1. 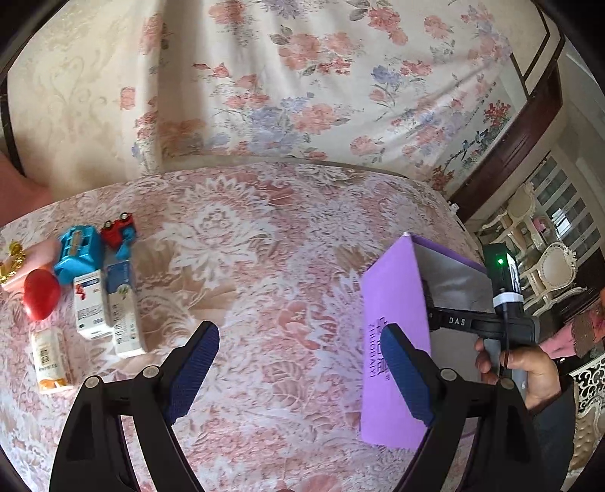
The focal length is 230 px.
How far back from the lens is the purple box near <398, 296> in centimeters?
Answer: 24.5 cm
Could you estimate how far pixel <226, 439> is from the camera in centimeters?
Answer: 18.7 cm
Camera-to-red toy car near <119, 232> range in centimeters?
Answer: 23.8 cm
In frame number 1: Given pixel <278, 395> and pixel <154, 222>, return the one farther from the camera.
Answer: pixel <154, 222>
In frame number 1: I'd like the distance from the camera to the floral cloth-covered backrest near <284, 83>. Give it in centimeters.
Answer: 45.0 cm
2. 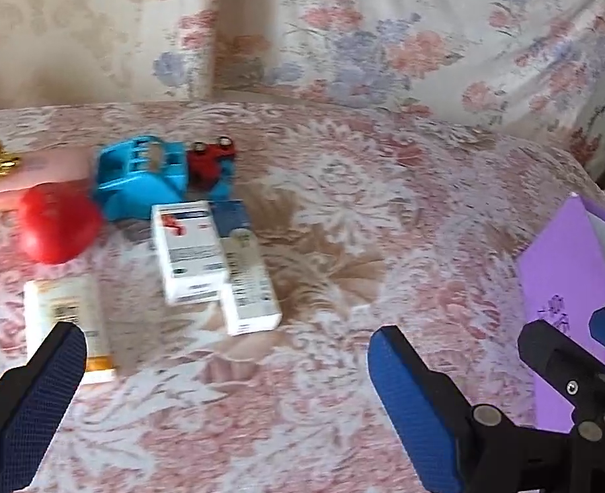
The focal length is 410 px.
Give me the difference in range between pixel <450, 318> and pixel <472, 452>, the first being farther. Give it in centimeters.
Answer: 28.5 cm
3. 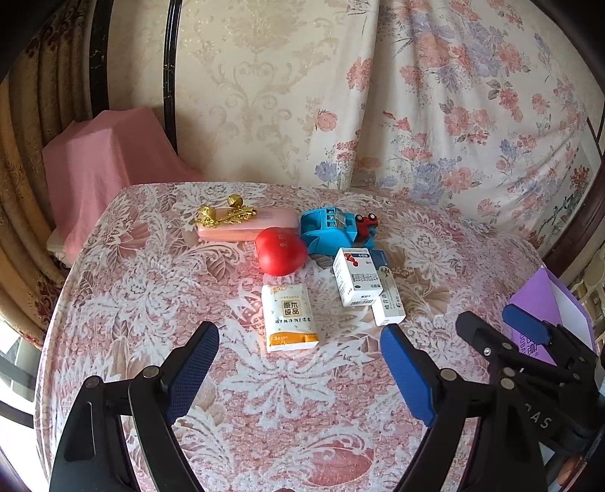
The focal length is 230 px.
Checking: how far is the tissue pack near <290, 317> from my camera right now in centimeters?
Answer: 23.8 cm
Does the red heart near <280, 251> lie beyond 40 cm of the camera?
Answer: nope
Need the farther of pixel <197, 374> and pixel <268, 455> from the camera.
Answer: pixel <268, 455>
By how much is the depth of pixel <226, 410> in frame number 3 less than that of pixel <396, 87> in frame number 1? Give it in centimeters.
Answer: 33.4 cm
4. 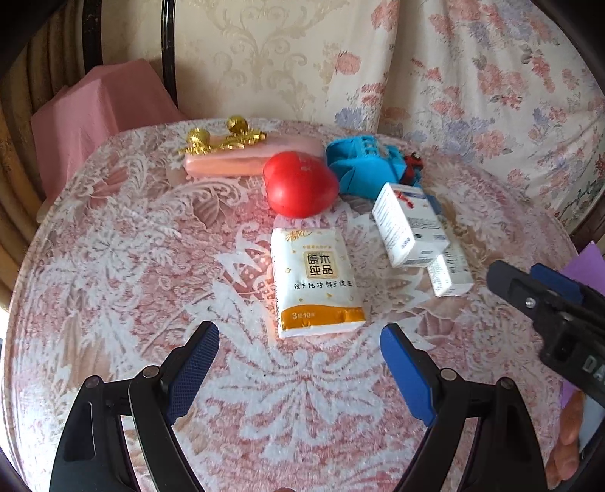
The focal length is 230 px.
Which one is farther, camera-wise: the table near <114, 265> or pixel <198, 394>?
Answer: the table near <114, 265>
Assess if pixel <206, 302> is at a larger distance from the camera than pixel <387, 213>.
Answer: nope
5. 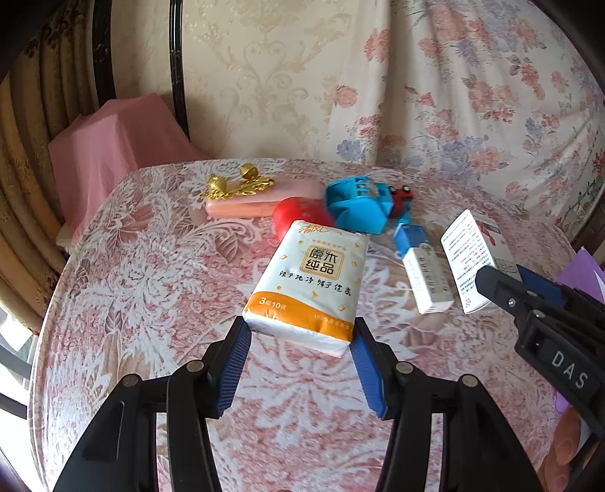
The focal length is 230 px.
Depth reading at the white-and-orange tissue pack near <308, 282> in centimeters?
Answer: 11.2 cm
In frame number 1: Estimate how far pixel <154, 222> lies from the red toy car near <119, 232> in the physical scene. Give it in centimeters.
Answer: 6.2 cm
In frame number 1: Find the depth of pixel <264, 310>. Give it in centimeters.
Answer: 28.0 cm
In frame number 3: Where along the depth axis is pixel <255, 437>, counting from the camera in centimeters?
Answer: 17.5 cm
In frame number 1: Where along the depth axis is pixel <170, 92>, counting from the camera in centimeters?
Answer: 36.4 cm
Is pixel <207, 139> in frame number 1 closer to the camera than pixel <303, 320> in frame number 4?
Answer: nope
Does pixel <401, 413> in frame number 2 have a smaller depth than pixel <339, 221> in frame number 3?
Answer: yep
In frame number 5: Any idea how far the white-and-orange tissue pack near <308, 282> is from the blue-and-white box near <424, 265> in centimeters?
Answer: 17.2 cm
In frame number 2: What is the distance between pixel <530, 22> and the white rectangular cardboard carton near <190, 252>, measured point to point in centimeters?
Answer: 90.3 cm
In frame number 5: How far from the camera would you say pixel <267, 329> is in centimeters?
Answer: 10.6 cm
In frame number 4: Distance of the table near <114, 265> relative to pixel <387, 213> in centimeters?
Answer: 24.6 cm
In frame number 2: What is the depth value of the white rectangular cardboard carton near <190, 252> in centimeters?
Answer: 27.3 cm
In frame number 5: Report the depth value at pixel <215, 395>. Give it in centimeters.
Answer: 6.4 cm
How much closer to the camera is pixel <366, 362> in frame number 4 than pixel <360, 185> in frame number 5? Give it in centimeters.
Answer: 11.7 cm
